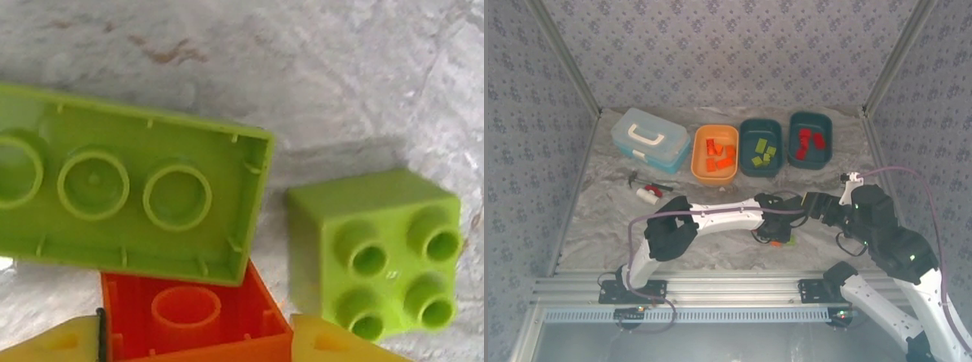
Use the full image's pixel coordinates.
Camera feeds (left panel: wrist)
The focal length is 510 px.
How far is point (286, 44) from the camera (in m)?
0.108
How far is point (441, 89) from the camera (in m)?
0.118
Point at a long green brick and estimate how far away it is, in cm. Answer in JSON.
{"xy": [88, 184], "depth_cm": 9.0}
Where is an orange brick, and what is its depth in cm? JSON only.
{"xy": [192, 319], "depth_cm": 9.0}
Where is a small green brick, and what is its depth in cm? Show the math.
Position in the image: (379, 255)
Edges: (291, 257), (460, 253)
Size in the image = √((460 − 291)² + (257 − 253)²) = 169 px
Actual size ≈ 3.5 cm
Distance from the camera = focal length × actual size ÷ size in the image = 510 × 3.5 ÷ 169 = 10.6 cm
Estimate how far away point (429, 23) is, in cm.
11.2
